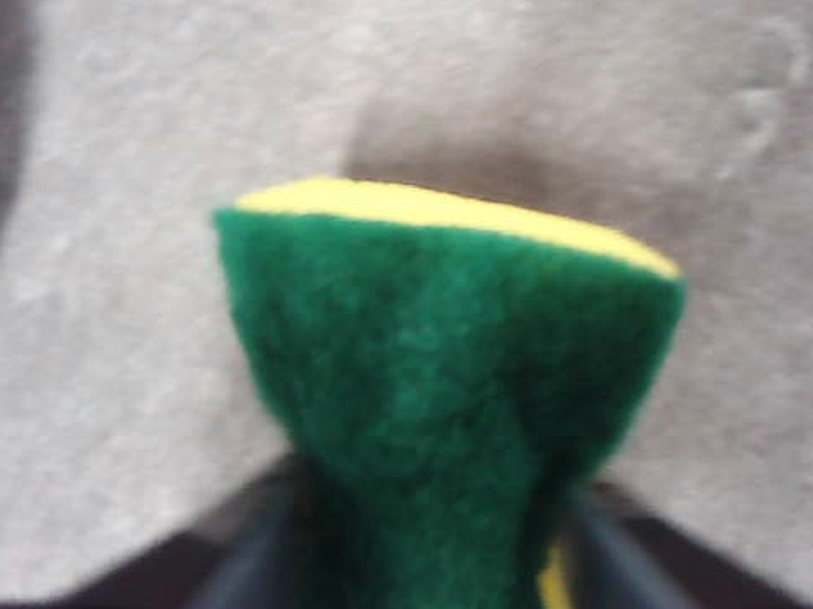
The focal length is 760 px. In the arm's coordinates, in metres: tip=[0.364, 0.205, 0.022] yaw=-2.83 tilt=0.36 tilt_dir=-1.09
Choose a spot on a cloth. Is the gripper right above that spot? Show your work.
Cloth: pixel (450, 367)
Where the gripper would land: (428, 459)
Gap right in the image ≈ 0.005 m
Gap up in the image ≈ 0.018 m
Image right, in the arm's axes = (cos(yaw), sin(yaw)) = (cos(-2.83), sin(-2.83)) = (-0.952, -0.307)
Image up, in the arm's axes = (-sin(yaw), cos(yaw)) = (0.307, -0.952)
Move = gap right × image right + gap up × image up = 0.005 × (-0.952, -0.307) + 0.018 × (0.307, -0.952) = (0.001, -0.019) m
Target = tip + move = (0.364, 0.205) + (0.001, -0.019) = (0.365, 0.186) m
Length of the move = √(0.001² + (-0.019)²) = 0.019 m
Lined up (within 0.02 m)? 0.019 < 0.02, so yes
